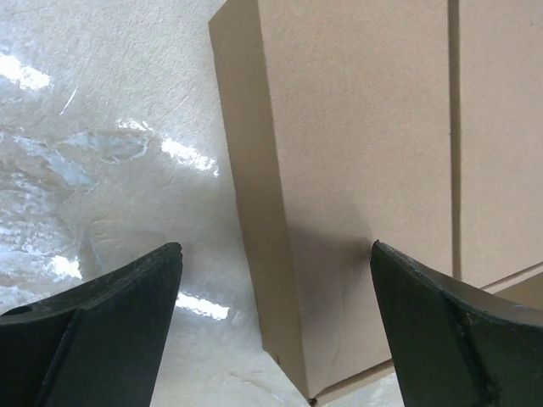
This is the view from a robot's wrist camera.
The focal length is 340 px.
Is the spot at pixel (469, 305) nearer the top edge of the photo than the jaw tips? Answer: no
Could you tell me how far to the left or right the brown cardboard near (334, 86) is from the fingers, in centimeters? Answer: right by 2.4 cm
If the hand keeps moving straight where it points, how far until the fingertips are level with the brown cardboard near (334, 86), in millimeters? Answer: 39 mm
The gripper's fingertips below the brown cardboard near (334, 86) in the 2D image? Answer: yes
